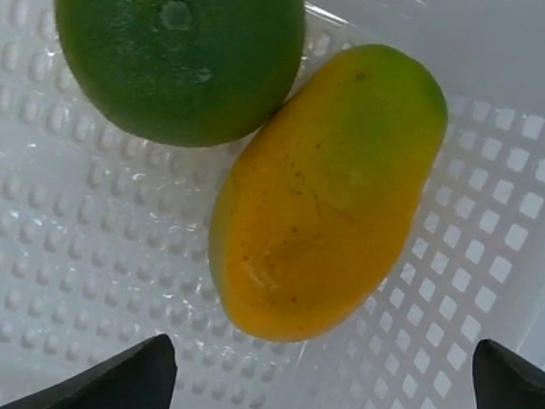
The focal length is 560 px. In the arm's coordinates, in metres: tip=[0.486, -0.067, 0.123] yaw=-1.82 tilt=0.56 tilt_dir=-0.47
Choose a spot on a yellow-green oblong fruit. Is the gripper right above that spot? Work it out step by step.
Yellow-green oblong fruit: pixel (322, 194)
Going straight down, the gripper lands at: (311, 299)
Offset right in the picture ≈ 0.003 m
Offset up in the picture ≈ 0.036 m
Picture right, in the arm's axes = (cos(yaw), sin(yaw)) = (cos(-1.82), sin(-1.82)) = (-0.247, -0.969)
Picture up, in the arm's axes = (-sin(yaw), cos(yaw)) = (0.969, -0.247)
Move = offset right * picture right + offset up * picture up = 0.003 * (-0.247, -0.969) + 0.036 * (0.969, -0.247) = (0.034, -0.012) m
Goal = tip + move = (0.486, -0.067) + (0.034, -0.012) = (0.520, -0.079) m
Length of the move = sqrt(0.034^2 + (-0.012)^2) = 0.036 m
Lined up (within 0.02 m)? 0.036 >= 0.02, so no
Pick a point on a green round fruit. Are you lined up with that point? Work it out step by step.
Green round fruit: pixel (182, 30)
Going straight down, the gripper lands at: (311, 299)
Offset right in the picture ≈ -0.035 m
Offset up in the picture ≈ 0.082 m
Picture right, in the arm's axes = (cos(yaw), sin(yaw)) = (cos(-1.82), sin(-1.82)) = (-0.247, -0.969)
Picture up, in the arm's axes = (-sin(yaw), cos(yaw)) = (0.969, -0.247)
Move = offset right * picture right + offset up * picture up = -0.035 * (-0.247, -0.969) + 0.082 * (0.969, -0.247) = (0.088, 0.014) m
Goal = tip + move = (0.486, -0.067) + (0.088, 0.014) = (0.574, -0.053) m
Length of the move = sqrt(0.088^2 + 0.014^2) = 0.089 m
Lined up (within 0.02 m)? 0.089 >= 0.02, so no
